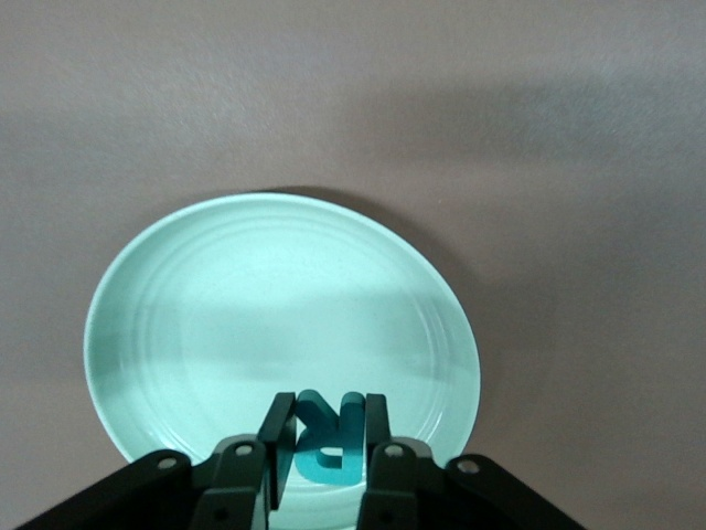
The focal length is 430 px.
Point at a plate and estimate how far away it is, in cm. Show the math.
Pixel: (248, 297)
Edges: (86, 328), (470, 328)
Span in the image = 470 − 86 = 384 px
Real span ≈ 18.6 cm
Distance = focal length × real span ÷ span in the image = 430 × 18.6 ÷ 384 = 20.8 cm
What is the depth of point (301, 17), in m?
0.185
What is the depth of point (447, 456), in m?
0.224
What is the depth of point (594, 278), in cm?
21.7
